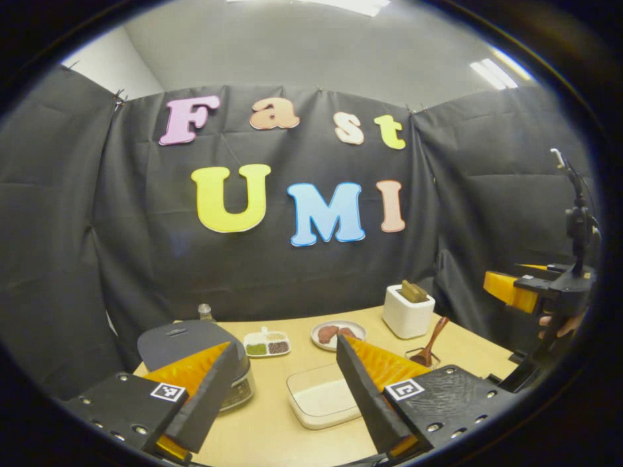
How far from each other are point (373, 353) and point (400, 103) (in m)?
1.705

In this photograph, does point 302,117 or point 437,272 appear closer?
point 302,117

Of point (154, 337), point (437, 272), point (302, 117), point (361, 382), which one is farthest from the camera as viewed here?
point (437, 272)

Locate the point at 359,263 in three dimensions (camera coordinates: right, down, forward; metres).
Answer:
(0.250, 0.173, 1.059)

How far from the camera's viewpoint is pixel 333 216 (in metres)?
1.006

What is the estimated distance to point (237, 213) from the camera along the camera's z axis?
0.876 metres

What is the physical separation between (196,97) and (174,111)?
140 millimetres

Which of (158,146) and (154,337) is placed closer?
(154,337)

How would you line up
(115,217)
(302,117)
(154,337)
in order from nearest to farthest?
(154,337) → (115,217) → (302,117)

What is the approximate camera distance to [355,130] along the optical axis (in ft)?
3.353

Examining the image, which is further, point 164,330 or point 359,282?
point 359,282

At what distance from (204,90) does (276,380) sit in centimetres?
149.8

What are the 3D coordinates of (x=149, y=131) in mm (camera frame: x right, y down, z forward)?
(-789, -609, 716)

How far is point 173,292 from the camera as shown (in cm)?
80.1

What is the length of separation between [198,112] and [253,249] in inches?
32.94

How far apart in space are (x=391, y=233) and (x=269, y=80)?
125.3 centimetres

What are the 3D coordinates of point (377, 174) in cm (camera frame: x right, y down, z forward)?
(36.3, -35.8, 107.0)

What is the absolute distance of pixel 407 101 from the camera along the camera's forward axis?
119.4 cm

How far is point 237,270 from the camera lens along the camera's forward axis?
886mm

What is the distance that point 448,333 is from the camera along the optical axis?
0.669 m

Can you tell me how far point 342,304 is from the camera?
1.037m

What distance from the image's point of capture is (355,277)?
1.053 meters

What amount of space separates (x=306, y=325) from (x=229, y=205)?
70.1 cm
